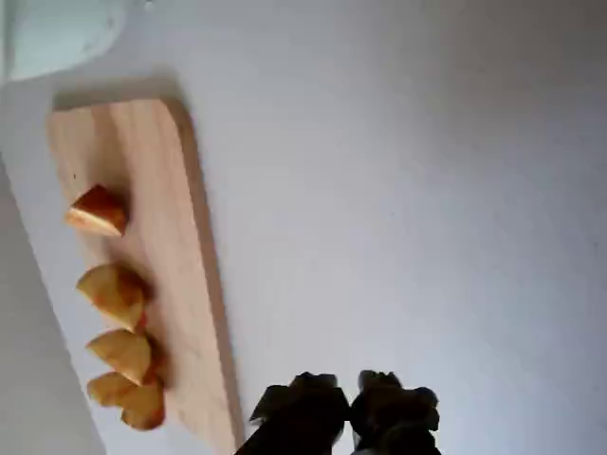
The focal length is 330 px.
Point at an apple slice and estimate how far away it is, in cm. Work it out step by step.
Pixel: (98, 212)
Edge pixels: (90, 232), (110, 193)
Size in the image = sqrt((110 - 90)**2 + (232 - 193)**2) = 44 px
Real size ~ 2.9 cm
Distance from the camera = focal length * real size / size in the image = 330 * 2.9 / 44 = 21.8 cm
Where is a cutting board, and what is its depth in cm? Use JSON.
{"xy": [134, 147], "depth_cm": 18.5}
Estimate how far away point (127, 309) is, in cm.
23.2
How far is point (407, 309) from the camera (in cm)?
13.4
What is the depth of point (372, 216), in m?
0.128
